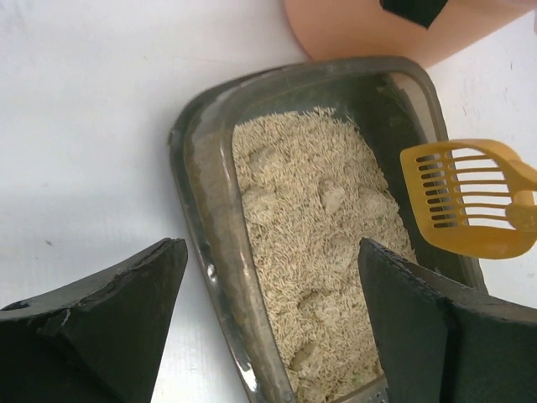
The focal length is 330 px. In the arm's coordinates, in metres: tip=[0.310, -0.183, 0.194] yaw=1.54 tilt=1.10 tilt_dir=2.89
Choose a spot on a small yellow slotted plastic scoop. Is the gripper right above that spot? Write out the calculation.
Small yellow slotted plastic scoop: pixel (459, 197)
Spot straight below the gripper: (217, 251)
Offset right in the image ≈ 0.200 m
Offset up in the image ≈ 0.048 m
Image right, in the arm's axes = (cos(yaw), sin(yaw)) = (cos(1.54), sin(1.54)) = (0.031, 1.000)
Image up, in the arm's axes = (-sin(yaw), cos(yaw)) = (-1.000, 0.031)
Move = offset right · image right + offset up · image up = 0.200 · (0.031, 1.000) + 0.048 · (-1.000, 0.031) = (-0.042, 0.201) m
New position = tip + move = (0.310, -0.183) + (-0.042, 0.201) = (0.268, 0.018) m
Distance to move = √((-0.042)² + 0.201²) = 0.205 m
Lined up (within 0.02 m)? 0.205 ≥ 0.02, so no
